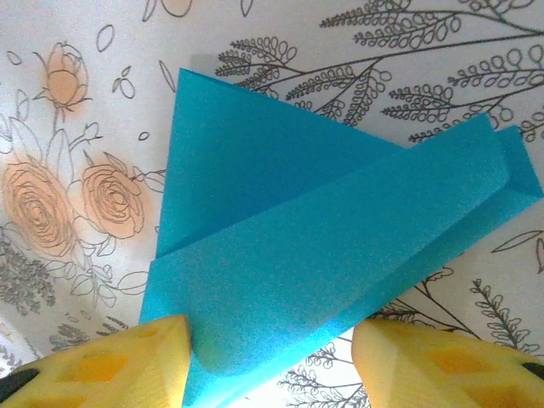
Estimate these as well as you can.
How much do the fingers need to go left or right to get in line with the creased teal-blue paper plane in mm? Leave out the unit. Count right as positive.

+5

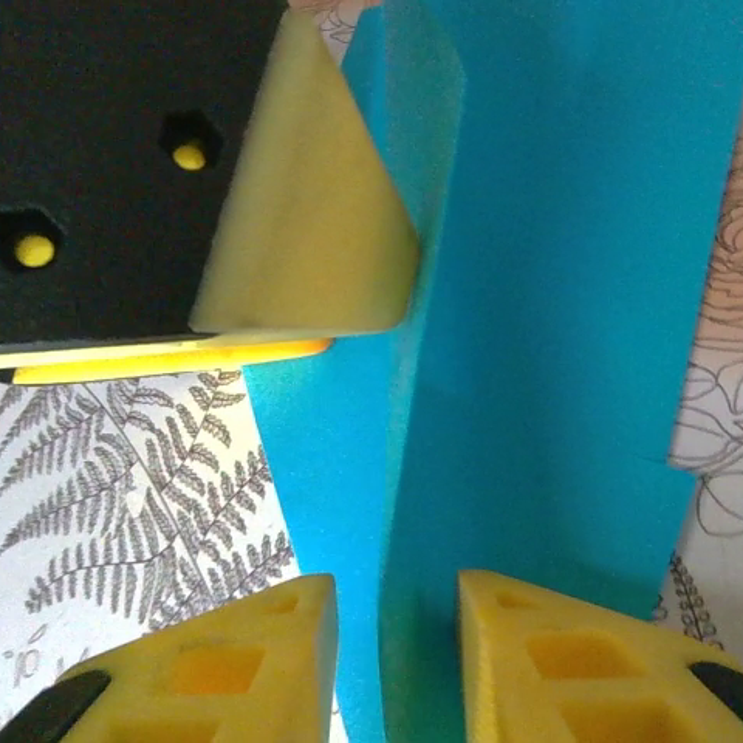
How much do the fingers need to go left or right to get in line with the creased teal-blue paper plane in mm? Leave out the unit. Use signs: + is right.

+16

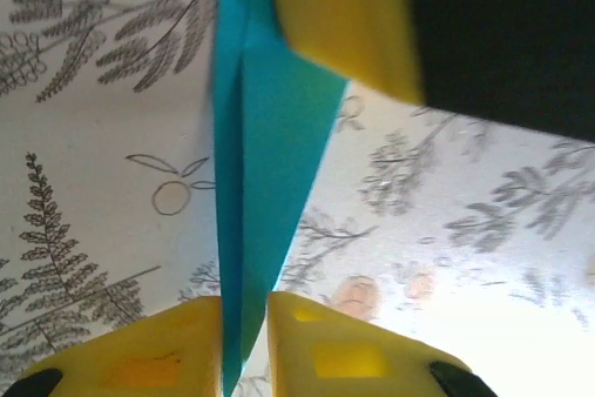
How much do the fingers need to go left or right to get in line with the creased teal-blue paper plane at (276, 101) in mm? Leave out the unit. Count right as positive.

+7

